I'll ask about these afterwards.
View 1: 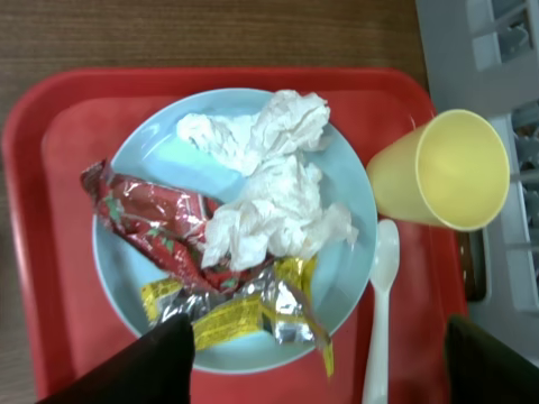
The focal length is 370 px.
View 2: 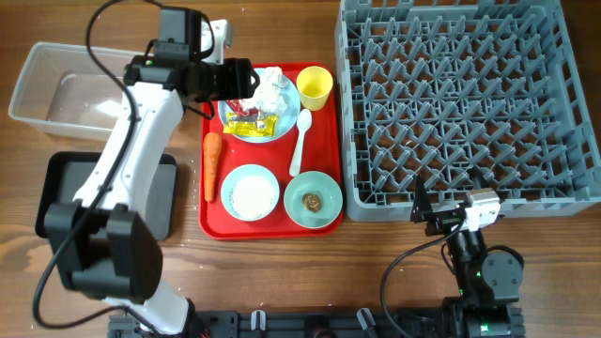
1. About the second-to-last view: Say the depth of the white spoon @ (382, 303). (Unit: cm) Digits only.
28.0
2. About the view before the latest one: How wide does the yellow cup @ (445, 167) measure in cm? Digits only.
9.2
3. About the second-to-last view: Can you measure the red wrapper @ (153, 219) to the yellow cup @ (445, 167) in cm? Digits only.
20.1
